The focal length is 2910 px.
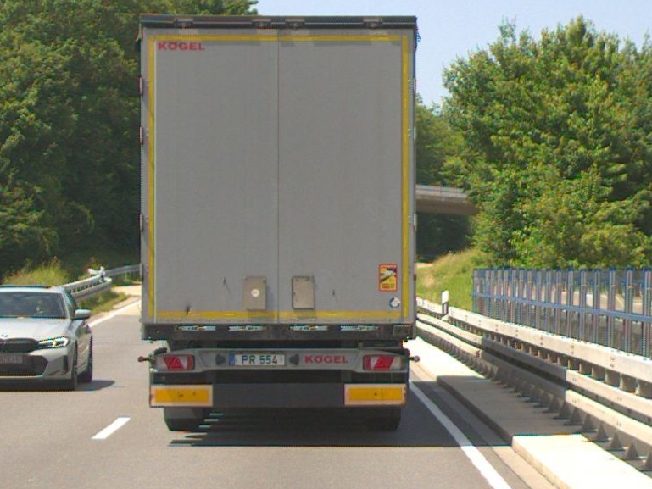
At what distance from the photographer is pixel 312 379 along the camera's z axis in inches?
1141

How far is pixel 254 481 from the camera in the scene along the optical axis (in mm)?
22008

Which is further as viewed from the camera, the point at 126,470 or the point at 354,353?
the point at 354,353

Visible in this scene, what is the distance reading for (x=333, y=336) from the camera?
97.5 ft

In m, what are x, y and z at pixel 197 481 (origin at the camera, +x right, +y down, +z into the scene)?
(-0.98, 1.79, 22.05)

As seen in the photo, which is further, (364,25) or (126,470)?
(364,25)

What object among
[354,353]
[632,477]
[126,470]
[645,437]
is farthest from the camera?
[354,353]

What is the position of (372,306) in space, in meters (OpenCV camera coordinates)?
(0.42, 0.55, 26.24)

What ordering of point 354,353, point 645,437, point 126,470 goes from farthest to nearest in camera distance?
point 354,353
point 645,437
point 126,470

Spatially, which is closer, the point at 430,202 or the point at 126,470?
the point at 126,470

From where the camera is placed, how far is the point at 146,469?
2314 centimetres

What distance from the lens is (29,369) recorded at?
4077 centimetres

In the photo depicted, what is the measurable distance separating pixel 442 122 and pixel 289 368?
2.92m

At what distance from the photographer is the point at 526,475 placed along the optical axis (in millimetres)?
22878

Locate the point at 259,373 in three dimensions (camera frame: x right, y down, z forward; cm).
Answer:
(-63, 121, 2741)

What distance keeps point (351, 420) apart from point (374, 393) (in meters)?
4.10

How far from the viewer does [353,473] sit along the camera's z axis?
23.0m

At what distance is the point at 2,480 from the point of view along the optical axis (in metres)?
21.9

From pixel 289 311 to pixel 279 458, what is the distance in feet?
7.10

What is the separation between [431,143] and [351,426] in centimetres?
413

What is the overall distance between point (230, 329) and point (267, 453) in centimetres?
120

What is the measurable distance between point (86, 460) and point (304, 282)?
3.09 metres

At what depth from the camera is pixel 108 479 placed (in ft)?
72.5
